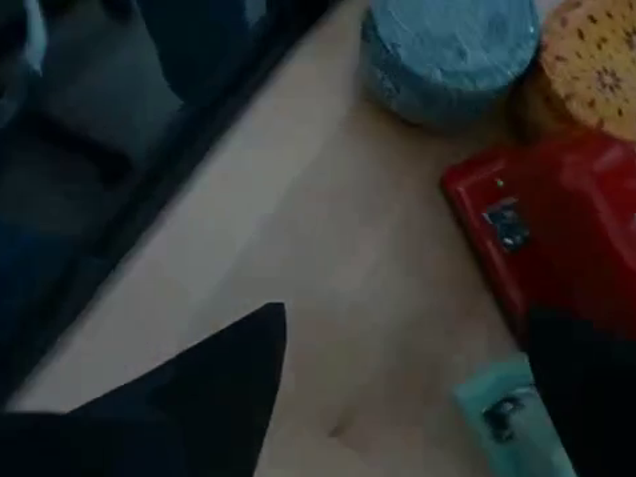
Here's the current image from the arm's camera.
how much to move the arm left or right and up or down so it lines up with the yellow patterned round tin located at (606, 84)
Give it in inches.

2.9 inches right; 2.2 inches up.

